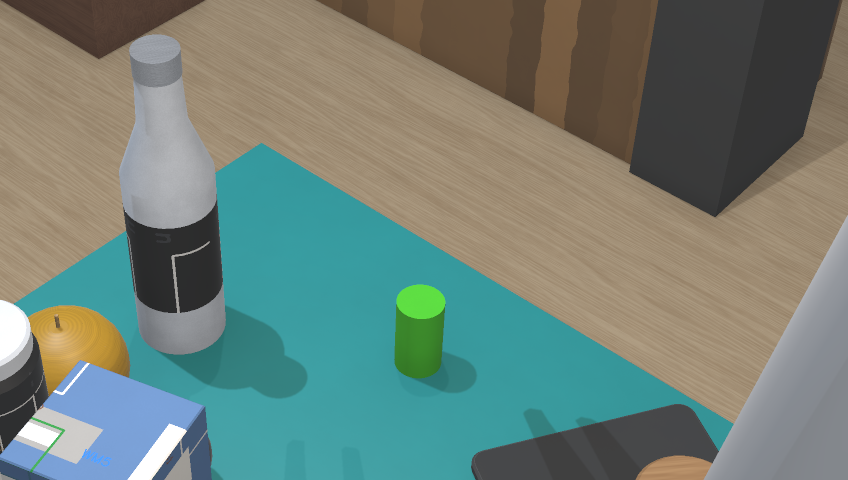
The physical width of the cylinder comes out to 3.1 centimetres.
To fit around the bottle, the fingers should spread 5.8 centimetres.
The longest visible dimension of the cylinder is 6.4 centimetres.
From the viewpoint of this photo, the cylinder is 97.8 centimetres away.
